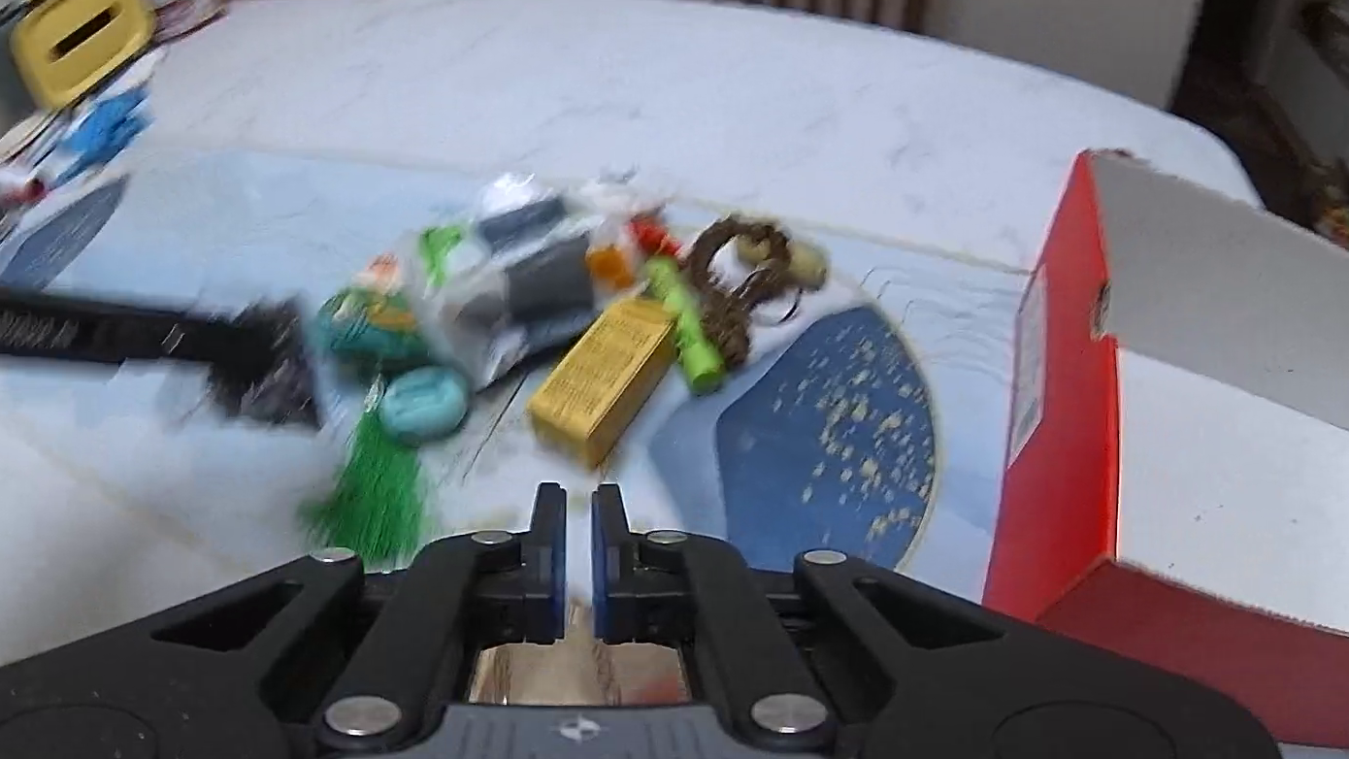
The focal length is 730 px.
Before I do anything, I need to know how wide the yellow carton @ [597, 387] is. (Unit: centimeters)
4.0 cm.

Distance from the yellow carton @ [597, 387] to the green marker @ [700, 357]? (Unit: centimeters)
5.4 cm.

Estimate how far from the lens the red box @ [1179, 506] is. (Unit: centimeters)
25.4 cm.

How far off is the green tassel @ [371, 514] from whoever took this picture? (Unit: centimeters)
30.0 cm.

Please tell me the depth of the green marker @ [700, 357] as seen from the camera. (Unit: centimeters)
32.9 cm.

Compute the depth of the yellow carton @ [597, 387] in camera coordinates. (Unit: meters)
0.305 m.

